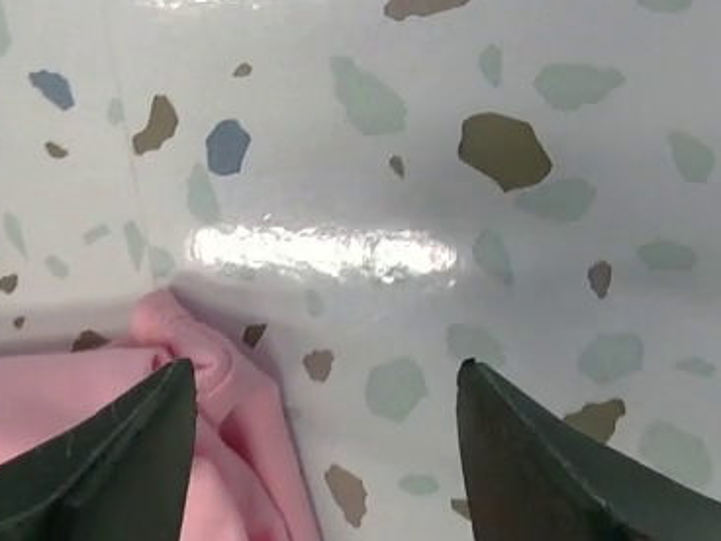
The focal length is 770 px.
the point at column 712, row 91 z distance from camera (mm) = 153
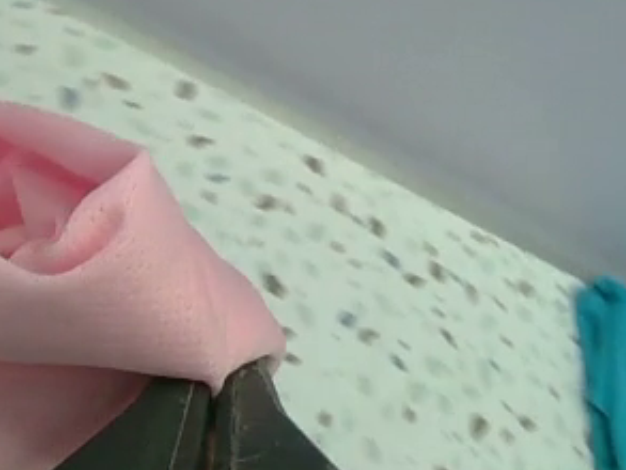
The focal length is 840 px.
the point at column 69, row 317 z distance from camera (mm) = 119
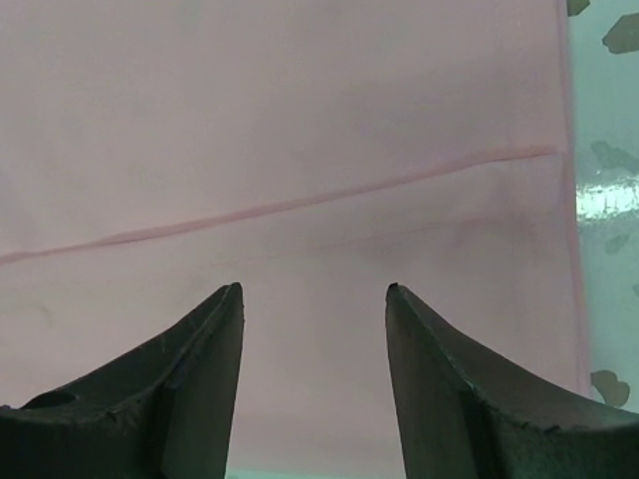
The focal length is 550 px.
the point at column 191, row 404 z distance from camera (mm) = 91
